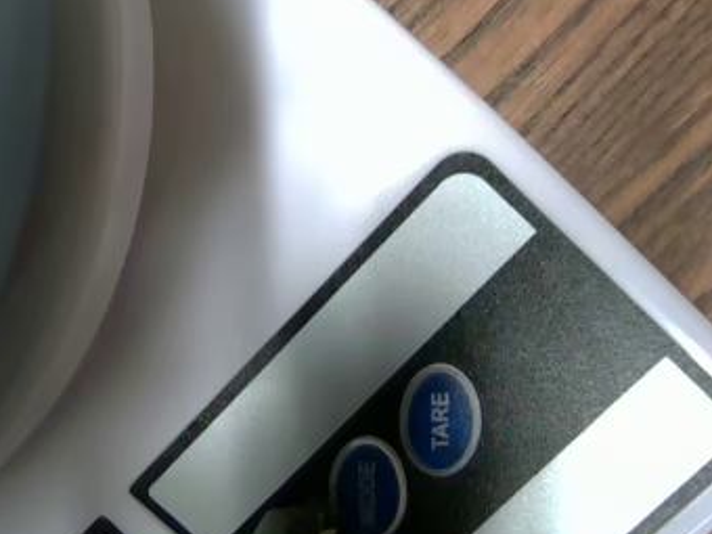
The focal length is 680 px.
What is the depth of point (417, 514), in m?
0.096
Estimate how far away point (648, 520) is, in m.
0.093
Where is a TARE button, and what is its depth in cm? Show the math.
Pixel: (440, 407)
Edges: (440, 365), (440, 476)
Apparent size = 476 - 365 = 111 px
Physical size ≈ 1.6 cm
Distance = focal length * physical size / apparent size = 680 * 1.6 / 111 = 9.8 cm
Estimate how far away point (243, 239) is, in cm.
9.4
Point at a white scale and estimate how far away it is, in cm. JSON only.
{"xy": [369, 243], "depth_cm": 9.2}
